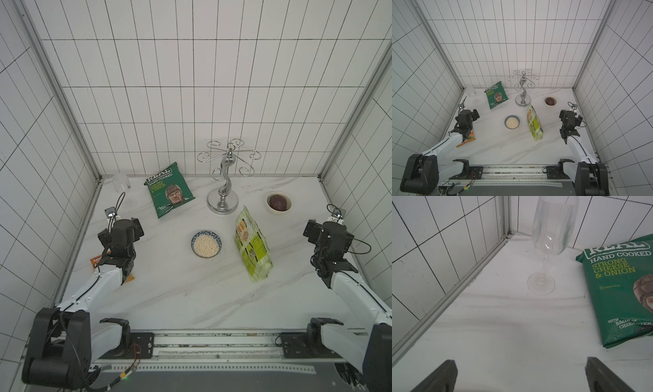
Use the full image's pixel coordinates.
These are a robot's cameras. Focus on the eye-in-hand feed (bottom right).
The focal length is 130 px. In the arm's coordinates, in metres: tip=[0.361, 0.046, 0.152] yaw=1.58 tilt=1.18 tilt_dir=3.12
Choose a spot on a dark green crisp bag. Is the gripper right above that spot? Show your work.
Dark green crisp bag: at (640, 296)
Where the gripper would land: (508, 388)
Offset right in the picture: about 0.238 m
Offset up in the picture: about 0.125 m
Picture right, in the arm's axes = (cos(yaw), sin(yaw)) = (cos(1.58), sin(1.58)) = (-0.009, 1.000)
Picture up, in the arm's axes = (-sin(yaw), cos(yaw)) = (-1.000, -0.009)
Move = offset right * picture right + offset up * picture up = 0.238 * (-0.009, 1.000) + 0.125 * (-1.000, -0.009) = (-0.127, 0.237) m
New position = tip + move = (0.361, 0.046) + (-0.127, 0.237) = (0.234, 0.283) m
Distance to move = sqrt((-0.127)^2 + 0.237^2) = 0.269 m
Lined up (within 0.02 m)? 0.269 >= 0.02, so no
